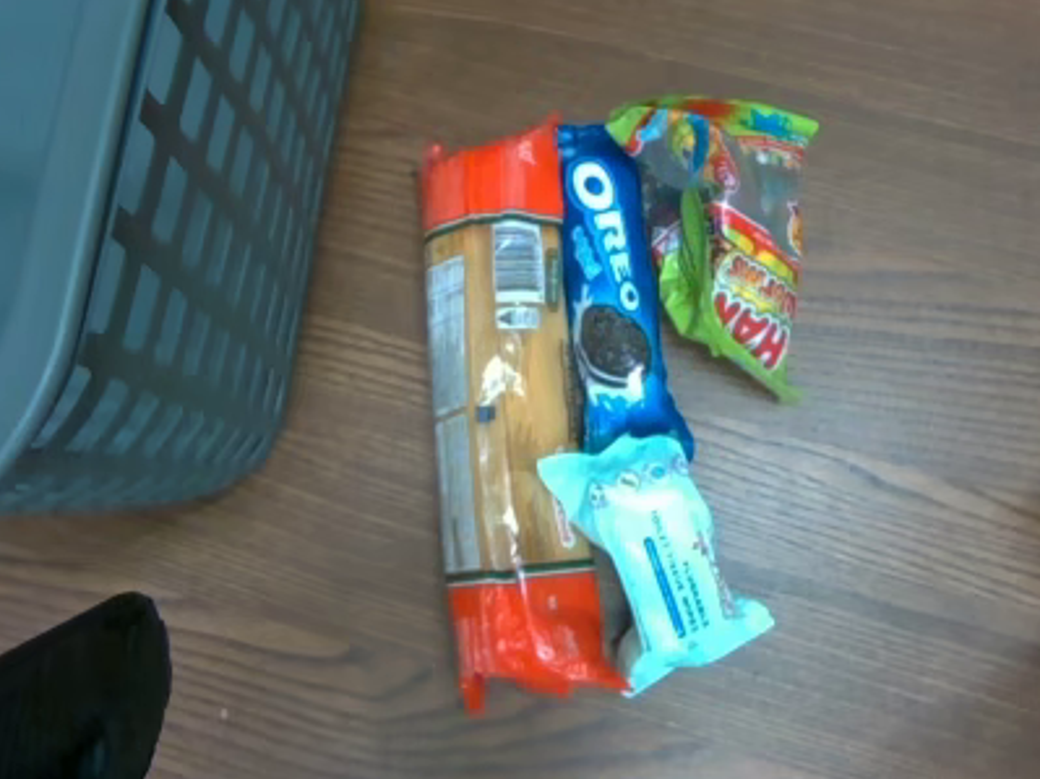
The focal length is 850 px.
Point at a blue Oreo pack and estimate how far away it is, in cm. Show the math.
Location: (608, 277)
Edges: (598, 126), (637, 437)
Span in the image = sqrt((637 - 598)^2 + (437 - 126)^2) = 313 px
Physical span: about 17.3 cm
Distance = focal length * physical span / span in the image = 850 * 17.3 / 313 = 47.0 cm
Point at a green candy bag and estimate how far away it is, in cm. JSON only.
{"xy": [718, 149], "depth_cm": 43.0}
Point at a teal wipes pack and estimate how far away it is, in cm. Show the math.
Location: (626, 491)
Edges: (614, 444), (702, 662)
Span in the image = sqrt((702 - 614)^2 + (662 - 444)^2) = 235 px
Physical span: about 11.1 cm
Distance = focal length * physical span / span in the image = 850 * 11.1 / 235 = 40.1 cm
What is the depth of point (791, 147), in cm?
48.4
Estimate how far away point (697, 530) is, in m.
0.406
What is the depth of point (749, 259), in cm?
42.8
